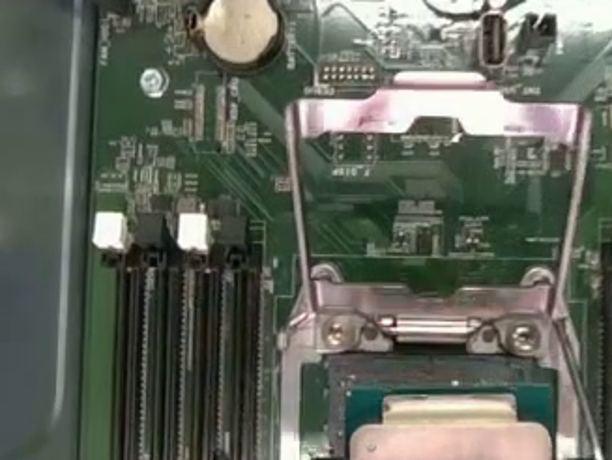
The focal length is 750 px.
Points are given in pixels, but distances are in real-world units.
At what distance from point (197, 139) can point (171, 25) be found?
0.104 ft

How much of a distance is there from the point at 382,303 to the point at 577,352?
51 millimetres

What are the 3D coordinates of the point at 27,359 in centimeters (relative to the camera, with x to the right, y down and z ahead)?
(-6.4, 3.0, 18.3)

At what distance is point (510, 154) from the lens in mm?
188

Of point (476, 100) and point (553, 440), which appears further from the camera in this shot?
point (476, 100)

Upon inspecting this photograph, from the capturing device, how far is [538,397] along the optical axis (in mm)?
157

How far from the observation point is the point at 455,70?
7.45 inches

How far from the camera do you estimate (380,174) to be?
19.3 cm

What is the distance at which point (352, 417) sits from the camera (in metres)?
0.16

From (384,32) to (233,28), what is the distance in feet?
0.13

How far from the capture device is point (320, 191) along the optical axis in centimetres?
19.5

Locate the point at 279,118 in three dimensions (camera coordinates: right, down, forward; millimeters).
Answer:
(-6, -29, 197)

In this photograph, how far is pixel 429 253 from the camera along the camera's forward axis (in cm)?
19.0

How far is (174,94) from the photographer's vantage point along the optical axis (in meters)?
0.20

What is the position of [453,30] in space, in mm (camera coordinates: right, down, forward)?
(39, -53, 191)

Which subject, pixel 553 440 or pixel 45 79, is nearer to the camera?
pixel 553 440

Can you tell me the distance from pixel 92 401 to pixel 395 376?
0.08 meters

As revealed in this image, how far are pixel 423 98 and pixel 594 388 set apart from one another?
0.09 meters

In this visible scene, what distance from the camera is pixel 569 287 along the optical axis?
0.18 meters

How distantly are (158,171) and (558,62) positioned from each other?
10.9 cm
